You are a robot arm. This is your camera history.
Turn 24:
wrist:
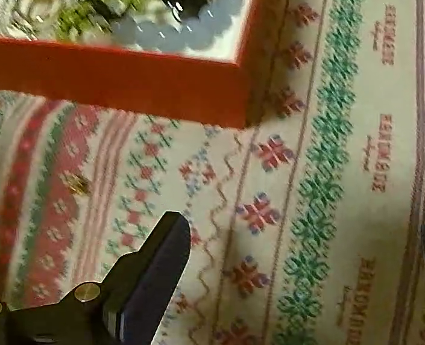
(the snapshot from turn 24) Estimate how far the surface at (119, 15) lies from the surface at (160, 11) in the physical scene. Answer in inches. 0.7
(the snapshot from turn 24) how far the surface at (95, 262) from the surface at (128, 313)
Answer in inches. 3.9
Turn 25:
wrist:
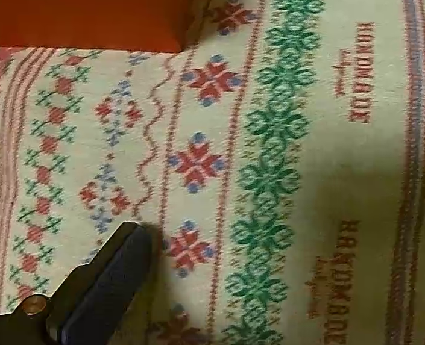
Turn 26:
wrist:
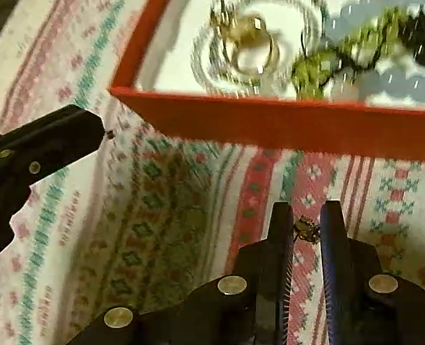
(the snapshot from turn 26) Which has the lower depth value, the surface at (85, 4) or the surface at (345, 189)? surface at (345, 189)
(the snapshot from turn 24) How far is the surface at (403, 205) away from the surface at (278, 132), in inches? 2.6
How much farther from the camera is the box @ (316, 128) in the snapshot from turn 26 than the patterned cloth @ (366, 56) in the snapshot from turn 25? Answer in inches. 1.3
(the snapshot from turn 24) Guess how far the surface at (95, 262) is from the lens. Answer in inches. 6.6
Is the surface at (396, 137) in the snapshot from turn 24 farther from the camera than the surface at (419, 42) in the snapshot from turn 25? Yes.
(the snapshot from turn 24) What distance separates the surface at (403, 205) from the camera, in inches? 5.8
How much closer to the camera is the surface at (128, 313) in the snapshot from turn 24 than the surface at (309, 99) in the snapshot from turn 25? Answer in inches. 1.4
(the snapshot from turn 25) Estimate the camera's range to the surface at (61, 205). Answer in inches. 4.9
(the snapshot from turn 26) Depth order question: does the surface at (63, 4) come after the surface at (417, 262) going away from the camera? Yes.
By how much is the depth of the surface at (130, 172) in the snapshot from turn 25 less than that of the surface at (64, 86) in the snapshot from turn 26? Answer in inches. 6.5
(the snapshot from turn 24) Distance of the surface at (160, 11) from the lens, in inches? 6.0
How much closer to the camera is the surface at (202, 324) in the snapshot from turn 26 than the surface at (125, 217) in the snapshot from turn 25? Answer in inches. 2.0
